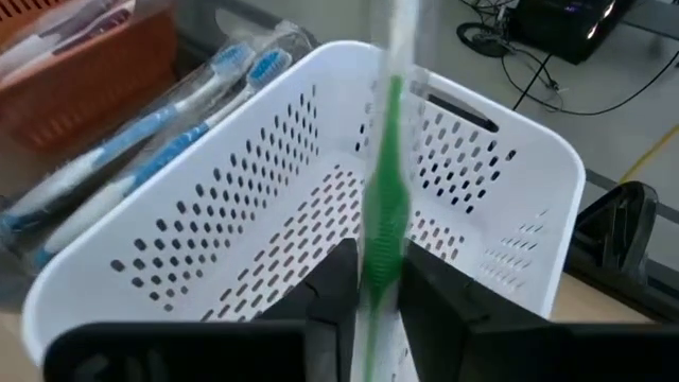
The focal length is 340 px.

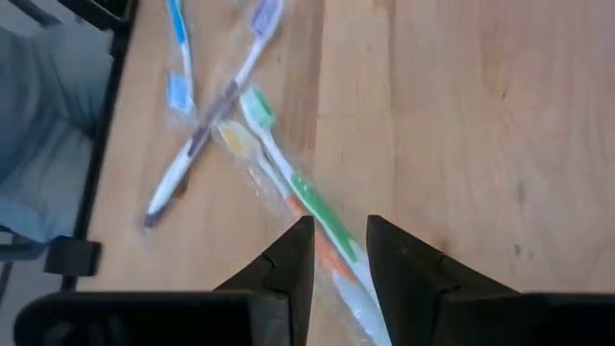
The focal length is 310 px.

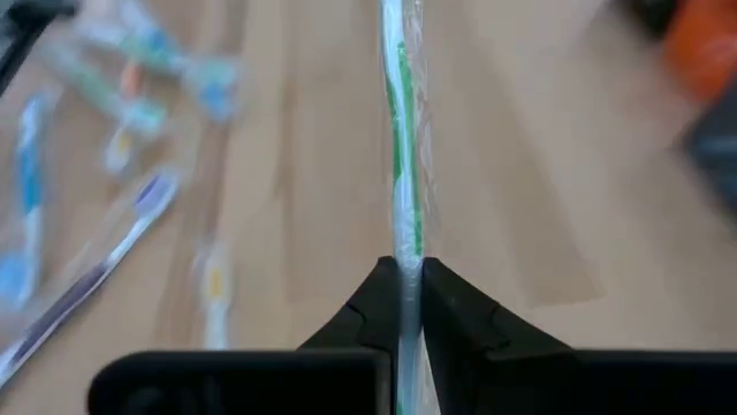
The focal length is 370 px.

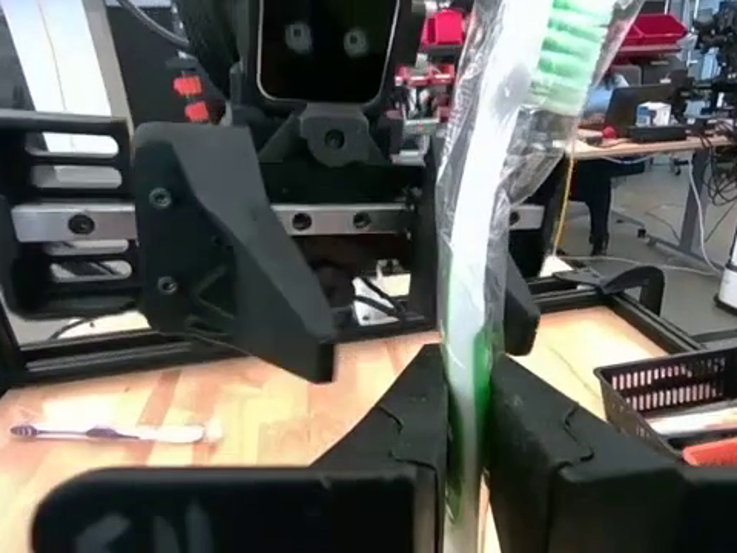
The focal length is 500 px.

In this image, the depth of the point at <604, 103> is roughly 101 inches.
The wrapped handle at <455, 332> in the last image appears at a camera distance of 3 inches.
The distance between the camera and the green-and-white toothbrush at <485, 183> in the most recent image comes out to 3 inches.
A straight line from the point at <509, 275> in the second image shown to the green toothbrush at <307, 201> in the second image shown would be 4 inches long.
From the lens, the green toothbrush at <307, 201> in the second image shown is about 7 inches away.
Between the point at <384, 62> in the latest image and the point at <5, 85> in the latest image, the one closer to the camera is the point at <384, 62> in the latest image.
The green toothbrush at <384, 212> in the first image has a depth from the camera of 3 inches.
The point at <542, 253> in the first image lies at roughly 6 inches from the camera.
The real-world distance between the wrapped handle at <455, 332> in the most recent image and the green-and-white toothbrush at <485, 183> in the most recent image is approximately 1 inch.
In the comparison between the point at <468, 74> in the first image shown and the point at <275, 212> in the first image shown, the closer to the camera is the point at <275, 212> in the first image shown.
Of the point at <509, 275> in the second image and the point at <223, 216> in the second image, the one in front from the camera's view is the point at <509, 275> in the second image.
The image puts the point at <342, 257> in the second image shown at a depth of 7 inches.
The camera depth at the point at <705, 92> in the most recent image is 92 inches.
